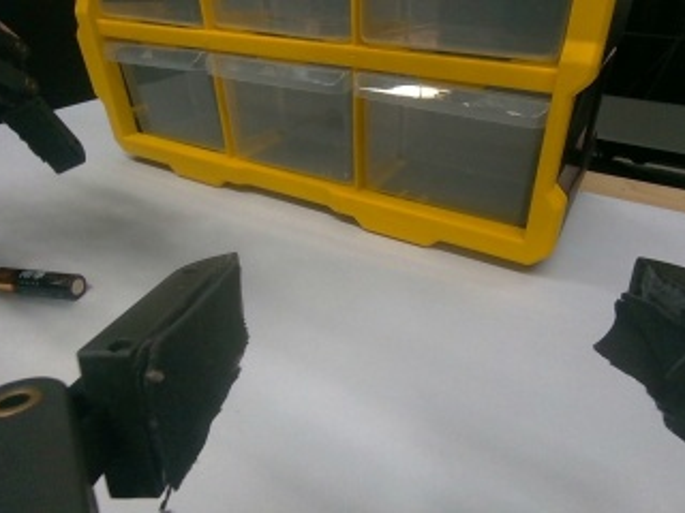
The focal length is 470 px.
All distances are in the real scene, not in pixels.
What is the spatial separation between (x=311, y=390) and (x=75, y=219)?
24.8 centimetres

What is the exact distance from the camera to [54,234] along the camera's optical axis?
0.34 meters

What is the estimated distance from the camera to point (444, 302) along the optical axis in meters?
0.26

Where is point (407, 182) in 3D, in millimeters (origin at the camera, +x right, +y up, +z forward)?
(44, 49, 306)

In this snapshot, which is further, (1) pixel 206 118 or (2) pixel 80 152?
(1) pixel 206 118

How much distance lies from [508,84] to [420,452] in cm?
18.2

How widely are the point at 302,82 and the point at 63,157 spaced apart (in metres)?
0.15

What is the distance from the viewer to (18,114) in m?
0.27

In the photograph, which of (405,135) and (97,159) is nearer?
(405,135)

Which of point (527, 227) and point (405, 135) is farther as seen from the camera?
point (405, 135)

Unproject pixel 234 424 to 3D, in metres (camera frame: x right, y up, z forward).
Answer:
(-0.045, -0.071, 0.202)

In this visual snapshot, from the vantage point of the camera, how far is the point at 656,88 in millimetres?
1467

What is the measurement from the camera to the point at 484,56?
239mm

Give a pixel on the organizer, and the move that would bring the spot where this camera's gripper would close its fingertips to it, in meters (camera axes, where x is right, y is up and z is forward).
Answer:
[446, 225], offset (0.047, 0.026, 0.178)

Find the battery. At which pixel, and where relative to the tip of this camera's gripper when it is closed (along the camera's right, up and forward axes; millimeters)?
[39,283], offset (-187, -9, 162)

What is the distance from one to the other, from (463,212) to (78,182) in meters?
0.33

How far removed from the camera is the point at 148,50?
0.37 m

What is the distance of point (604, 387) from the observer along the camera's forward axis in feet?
0.67

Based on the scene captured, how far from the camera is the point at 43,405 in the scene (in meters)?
0.07
